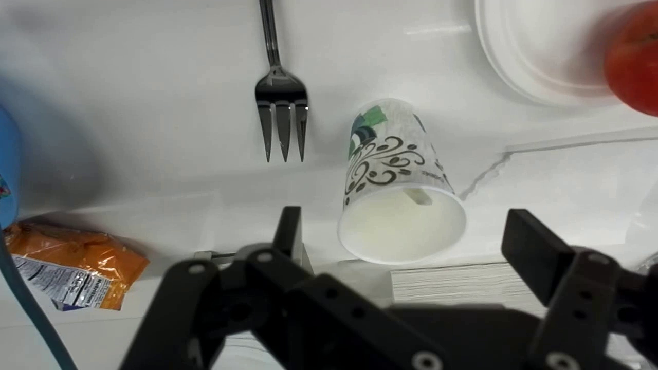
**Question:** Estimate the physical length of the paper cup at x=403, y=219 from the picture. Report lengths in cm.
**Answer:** 12.1 centimeters.

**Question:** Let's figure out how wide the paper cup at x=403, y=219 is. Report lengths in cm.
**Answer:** 7.1 centimeters.

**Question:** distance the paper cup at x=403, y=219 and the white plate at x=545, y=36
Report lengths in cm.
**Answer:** 16.9 centimeters.

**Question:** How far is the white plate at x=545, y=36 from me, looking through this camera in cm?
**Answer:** 27.6 centimeters.

